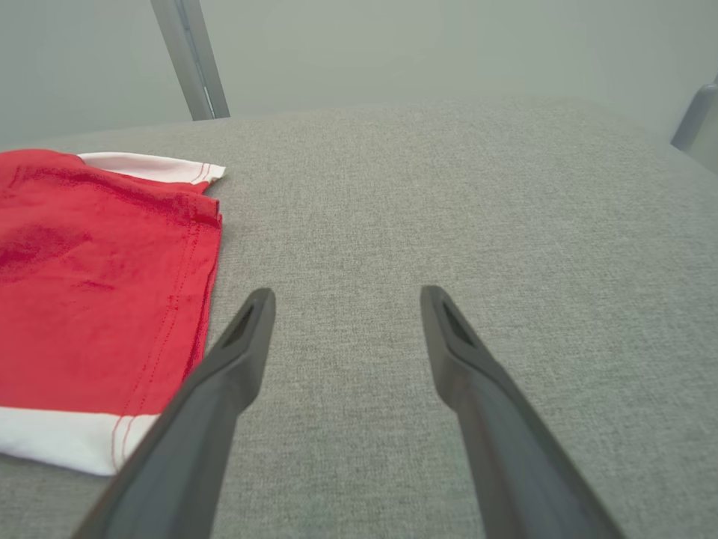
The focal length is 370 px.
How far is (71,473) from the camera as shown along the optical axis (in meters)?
0.133

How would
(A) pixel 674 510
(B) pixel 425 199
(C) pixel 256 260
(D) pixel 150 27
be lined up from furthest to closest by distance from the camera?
(D) pixel 150 27 → (B) pixel 425 199 → (C) pixel 256 260 → (A) pixel 674 510

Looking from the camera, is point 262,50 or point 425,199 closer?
point 425,199

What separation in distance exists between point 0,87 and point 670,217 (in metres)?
0.962

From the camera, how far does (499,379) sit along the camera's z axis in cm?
7.6

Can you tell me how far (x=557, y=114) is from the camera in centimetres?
35.1

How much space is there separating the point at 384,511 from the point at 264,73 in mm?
708

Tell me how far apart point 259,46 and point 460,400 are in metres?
0.709

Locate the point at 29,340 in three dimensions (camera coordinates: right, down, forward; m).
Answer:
(-0.152, 0.033, 0.156)

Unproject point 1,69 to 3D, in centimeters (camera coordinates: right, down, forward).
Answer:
(-63.0, -35.4, 57.9)

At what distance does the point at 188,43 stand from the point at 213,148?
437mm

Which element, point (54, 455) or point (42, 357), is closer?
point (54, 455)

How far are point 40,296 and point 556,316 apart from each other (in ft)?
0.831

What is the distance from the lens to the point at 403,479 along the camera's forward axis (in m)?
0.134

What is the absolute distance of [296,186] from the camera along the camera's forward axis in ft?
0.846

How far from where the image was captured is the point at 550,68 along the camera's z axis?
0.691 meters

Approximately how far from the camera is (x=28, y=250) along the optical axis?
181mm

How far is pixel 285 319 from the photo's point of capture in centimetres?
17.9

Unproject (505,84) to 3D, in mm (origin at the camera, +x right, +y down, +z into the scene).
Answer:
(275, -347, 704)

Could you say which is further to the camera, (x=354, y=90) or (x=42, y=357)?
(x=354, y=90)

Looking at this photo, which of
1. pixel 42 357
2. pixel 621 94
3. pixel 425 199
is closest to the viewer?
pixel 42 357

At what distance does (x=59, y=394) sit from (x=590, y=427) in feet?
0.698

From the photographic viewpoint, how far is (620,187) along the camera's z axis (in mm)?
257
